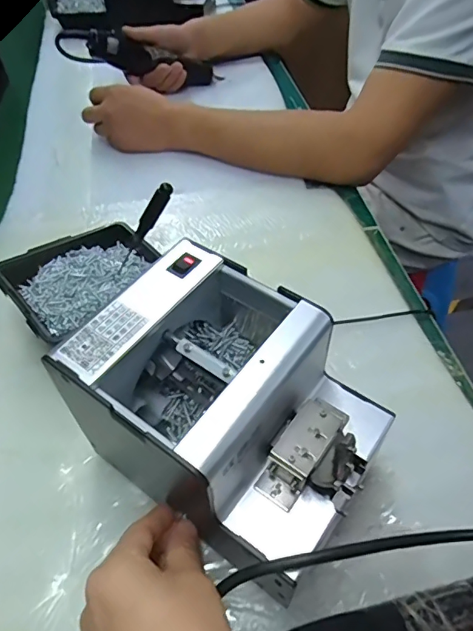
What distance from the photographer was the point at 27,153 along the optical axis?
69.8 cm

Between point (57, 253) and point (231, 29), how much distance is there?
2.524 feet

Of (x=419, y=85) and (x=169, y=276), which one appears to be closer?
(x=169, y=276)

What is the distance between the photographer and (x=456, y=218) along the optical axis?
0.766m

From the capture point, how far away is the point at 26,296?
0.436 meters

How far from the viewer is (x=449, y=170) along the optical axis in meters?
0.720

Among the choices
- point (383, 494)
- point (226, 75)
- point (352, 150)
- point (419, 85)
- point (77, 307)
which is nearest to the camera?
point (383, 494)

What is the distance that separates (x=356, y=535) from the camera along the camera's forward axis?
1.146 ft

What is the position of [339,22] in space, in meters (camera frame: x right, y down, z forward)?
(0.191, -0.546, 0.899)

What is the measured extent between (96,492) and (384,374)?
0.261 m

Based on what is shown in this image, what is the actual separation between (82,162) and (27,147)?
0.107 m

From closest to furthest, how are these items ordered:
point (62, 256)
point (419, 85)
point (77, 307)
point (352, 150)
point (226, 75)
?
point (77, 307) < point (62, 256) < point (419, 85) < point (352, 150) < point (226, 75)

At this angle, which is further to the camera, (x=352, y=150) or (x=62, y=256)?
(x=352, y=150)

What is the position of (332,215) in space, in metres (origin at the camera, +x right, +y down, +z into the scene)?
(0.113, -0.118, 0.569)

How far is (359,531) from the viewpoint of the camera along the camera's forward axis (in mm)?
350

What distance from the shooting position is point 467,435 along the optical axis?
39.4 centimetres

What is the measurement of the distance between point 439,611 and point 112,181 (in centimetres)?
57.4

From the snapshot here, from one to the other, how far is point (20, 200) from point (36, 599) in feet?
1.535

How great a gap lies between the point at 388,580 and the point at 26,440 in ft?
0.968

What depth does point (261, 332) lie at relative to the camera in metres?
0.359

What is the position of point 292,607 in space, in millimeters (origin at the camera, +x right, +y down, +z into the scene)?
(37, 191, 315)

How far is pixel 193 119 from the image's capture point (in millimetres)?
615

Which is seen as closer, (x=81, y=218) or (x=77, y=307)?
(x=77, y=307)
